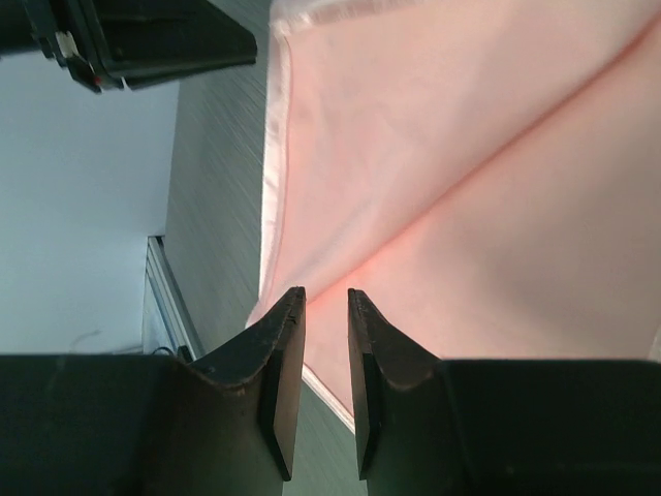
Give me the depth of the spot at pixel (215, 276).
Its depth is about 0.419 m.
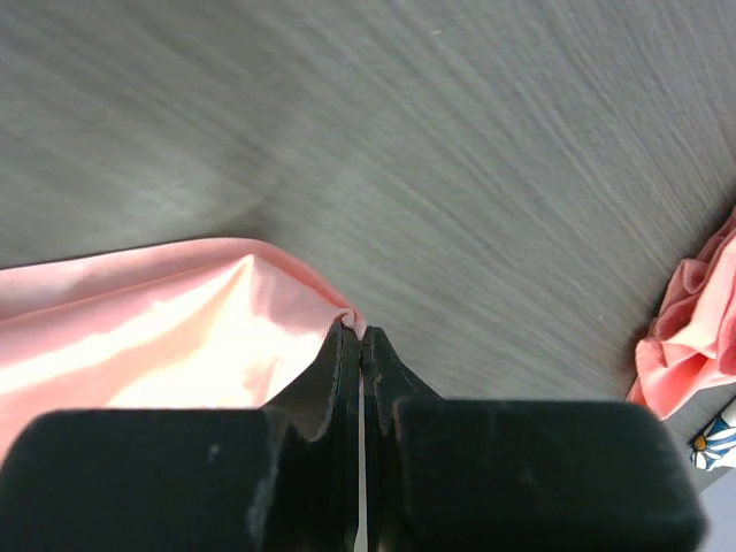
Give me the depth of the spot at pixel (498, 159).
Its depth is about 0.227 m.
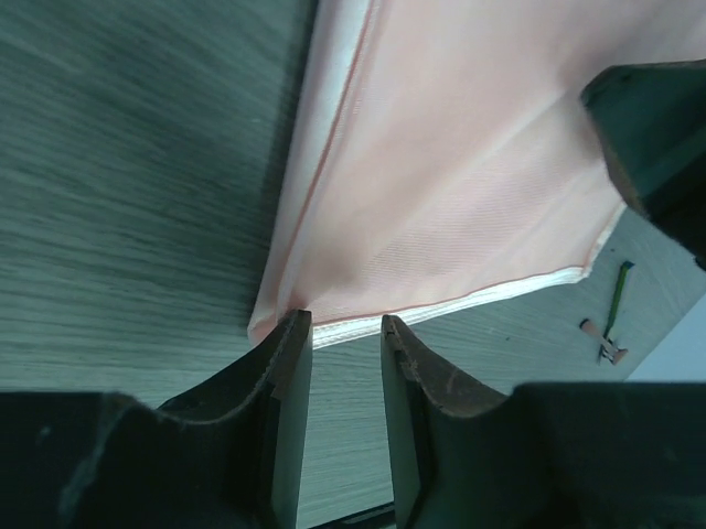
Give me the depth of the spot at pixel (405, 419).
Its depth is about 0.082 m.
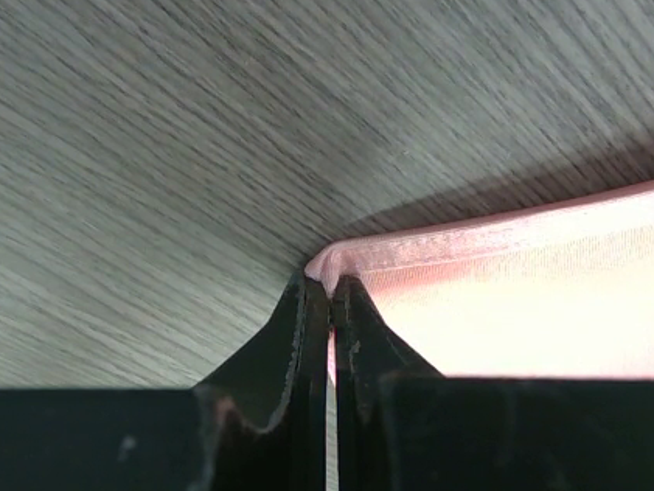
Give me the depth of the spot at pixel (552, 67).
Its depth is about 0.123 m.
